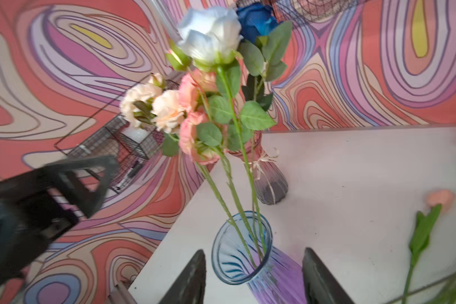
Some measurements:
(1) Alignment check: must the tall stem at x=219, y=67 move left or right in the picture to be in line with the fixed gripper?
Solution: right
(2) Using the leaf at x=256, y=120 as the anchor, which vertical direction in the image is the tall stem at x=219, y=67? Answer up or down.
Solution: up
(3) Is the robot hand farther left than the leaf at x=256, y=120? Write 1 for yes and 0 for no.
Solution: 1
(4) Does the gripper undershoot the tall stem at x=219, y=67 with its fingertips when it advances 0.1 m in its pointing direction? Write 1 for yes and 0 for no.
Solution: 1
